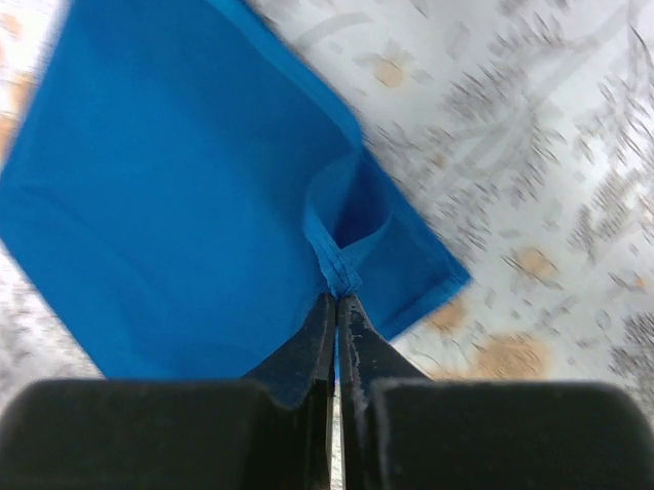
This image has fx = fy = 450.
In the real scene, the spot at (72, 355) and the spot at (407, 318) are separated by 27.2 cm, point to point.
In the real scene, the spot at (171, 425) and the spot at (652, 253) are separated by 18.7 cm, point to point.
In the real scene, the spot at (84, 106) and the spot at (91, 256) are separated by 9.6 cm, point to point.
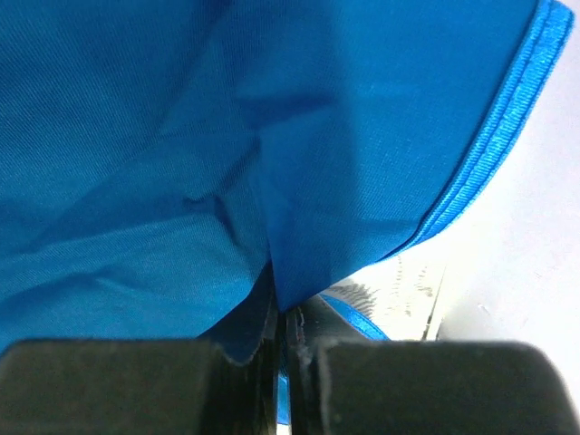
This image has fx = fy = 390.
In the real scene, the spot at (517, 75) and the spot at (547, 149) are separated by 8.1 cm, point to point.
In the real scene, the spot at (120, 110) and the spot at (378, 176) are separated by 9.0 cm, point to point.
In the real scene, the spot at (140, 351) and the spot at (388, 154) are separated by 12.5 cm, point to point.
